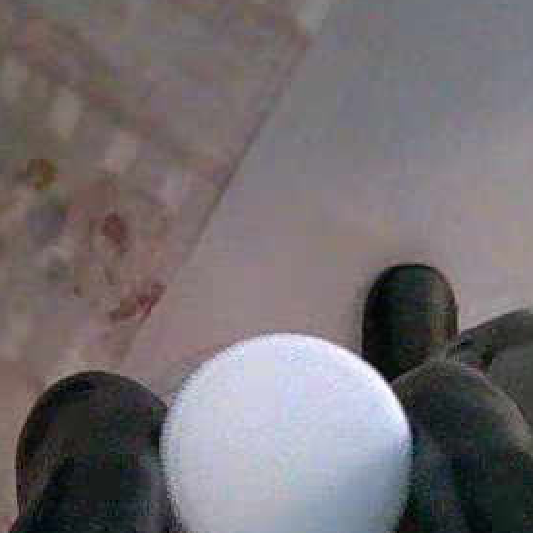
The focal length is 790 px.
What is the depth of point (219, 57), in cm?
59.3
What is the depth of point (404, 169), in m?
0.593
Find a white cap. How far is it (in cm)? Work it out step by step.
Position in the image: (283, 435)
Opposite edges: (163, 461), (409, 461)
Size in pixels = 409 - 163 = 246 px
True size ≈ 2.6 cm
Depth = focal length × true size / size in pixels = 790 × 2.6 / 246 = 8.3 cm
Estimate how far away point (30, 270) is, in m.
0.647
